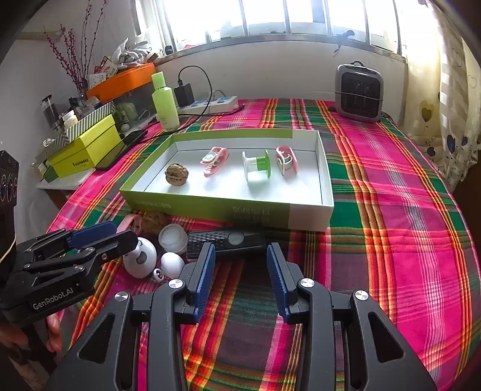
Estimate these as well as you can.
As far as I can tell, the white panda toy @ 140,257 is 6 inches from the camera.
Depth-wise, of the walnut @ 176,174 and the plaid cloth @ 391,210, the nearer is the plaid cloth.
Along the camera's viewing axis, the small grey heater @ 359,90 is 11 inches out.
Ranking the white cap @ 173,238 and the pink clip @ 214,159 by depth, the farther comes out as the pink clip.
